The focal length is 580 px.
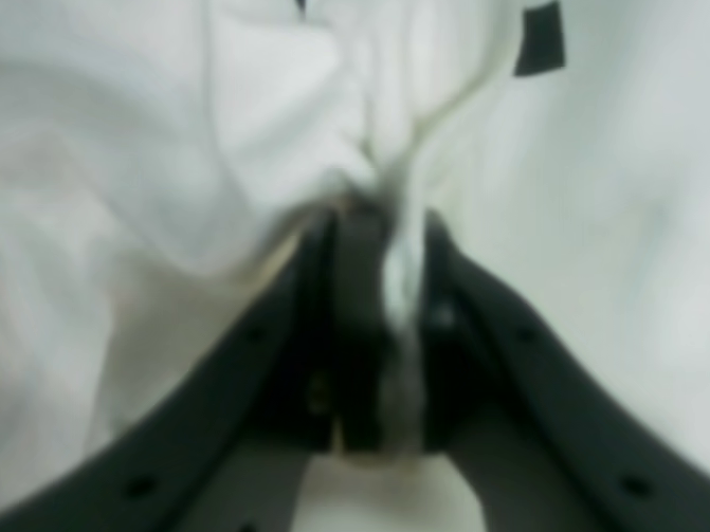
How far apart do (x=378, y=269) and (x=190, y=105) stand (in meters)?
0.070

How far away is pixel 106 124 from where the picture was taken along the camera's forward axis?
14.0 centimetres

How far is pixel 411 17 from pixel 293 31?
1.03 inches

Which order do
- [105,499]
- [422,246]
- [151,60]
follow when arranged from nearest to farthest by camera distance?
[105,499] < [422,246] < [151,60]

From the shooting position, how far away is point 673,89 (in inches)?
5.46

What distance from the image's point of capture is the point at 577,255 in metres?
0.144

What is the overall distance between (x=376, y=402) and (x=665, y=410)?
91 millimetres

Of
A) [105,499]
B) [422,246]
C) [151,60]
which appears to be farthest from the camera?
[151,60]

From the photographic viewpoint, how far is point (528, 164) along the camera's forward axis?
0.141m

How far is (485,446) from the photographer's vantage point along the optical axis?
3.28 inches

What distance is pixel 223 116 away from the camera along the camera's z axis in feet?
0.438

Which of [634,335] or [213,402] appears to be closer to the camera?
[213,402]

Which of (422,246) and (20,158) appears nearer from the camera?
(422,246)

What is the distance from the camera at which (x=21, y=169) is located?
14.5cm

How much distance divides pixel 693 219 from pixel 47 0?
16.4 centimetres

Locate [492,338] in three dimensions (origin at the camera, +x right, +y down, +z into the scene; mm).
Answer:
(20, 10, 81)

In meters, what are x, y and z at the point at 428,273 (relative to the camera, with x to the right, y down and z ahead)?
(0.012, 0.001, 0.094)

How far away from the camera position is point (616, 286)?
14.3cm

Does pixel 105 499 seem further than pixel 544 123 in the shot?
No

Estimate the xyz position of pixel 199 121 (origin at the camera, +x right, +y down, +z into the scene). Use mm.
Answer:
(-35, -33, 135)

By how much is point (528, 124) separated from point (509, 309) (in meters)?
0.071

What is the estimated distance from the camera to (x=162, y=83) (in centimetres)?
13.7

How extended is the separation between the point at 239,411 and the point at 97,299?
9.3cm
